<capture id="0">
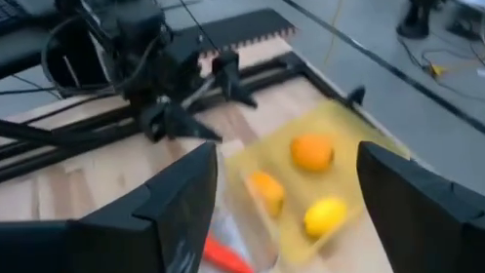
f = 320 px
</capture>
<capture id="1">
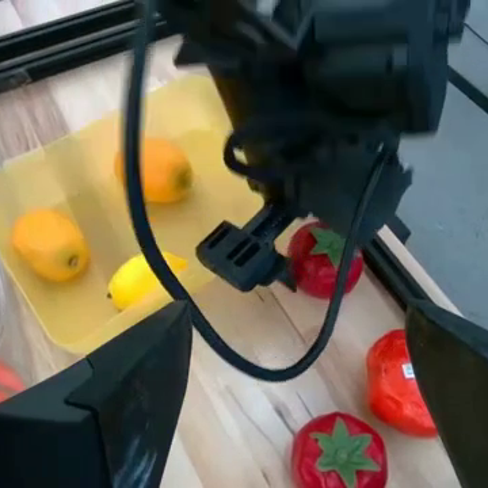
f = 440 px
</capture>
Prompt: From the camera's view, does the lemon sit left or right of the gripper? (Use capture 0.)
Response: right

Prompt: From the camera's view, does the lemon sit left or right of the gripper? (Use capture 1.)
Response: left

